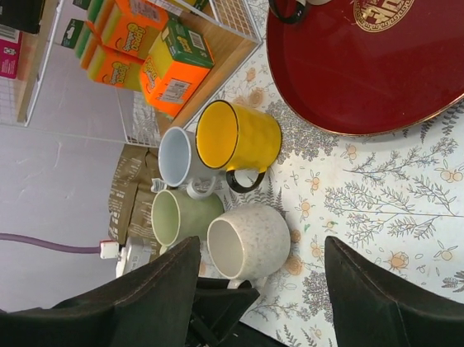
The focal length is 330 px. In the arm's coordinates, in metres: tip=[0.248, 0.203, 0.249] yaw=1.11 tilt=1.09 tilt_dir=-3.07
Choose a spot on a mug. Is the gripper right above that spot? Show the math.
Mug: pixel (223, 148)
Where the gripper would land: (432, 221)
Error right in the image ≈ -0.262 m
Error up in the image ≈ 0.094 m
Image right, in the arm's axes = (cos(yaw), sin(yaw)) = (cos(1.11), sin(1.11)) = (0.445, 0.896)
Image up, in the arm's axes = (-sin(yaw), cos(yaw)) = (-0.896, 0.445)
Move = error right · image right + error up · image up = -0.262 · (0.445, 0.896) + 0.094 · (-0.896, 0.445) = (-0.201, -0.193) m
Goal = tip + move = (0.248, 0.203) + (-0.201, -0.193) = (0.047, 0.010) m
Distance to move = √((-0.201)² + (-0.193)²) = 0.279 m
Lined up (within 0.02 m)? 0.279 ≥ 0.02, so no
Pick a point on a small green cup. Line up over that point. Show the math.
Small green cup: pixel (180, 218)
Where the gripper would land: (432, 221)
Error right in the image ≈ -0.311 m
Error up in the image ≈ -0.005 m
Image right, in the arm's axes = (cos(yaw), sin(yaw)) = (cos(1.11), sin(1.11)) = (0.445, 0.896)
Image up, in the arm's axes = (-sin(yaw), cos(yaw)) = (-0.896, 0.445)
Move = error right · image right + error up · image up = -0.311 · (0.445, 0.896) + (-0.005) · (-0.896, 0.445) = (-0.134, -0.281) m
Goal = tip + move = (0.248, 0.203) + (-0.134, -0.281) = (0.114, -0.078) m
Distance to move = √((-0.134)² + (-0.281)²) = 0.311 m
Lined up before moving (within 0.02 m)? 0.311 ≥ 0.02, so no
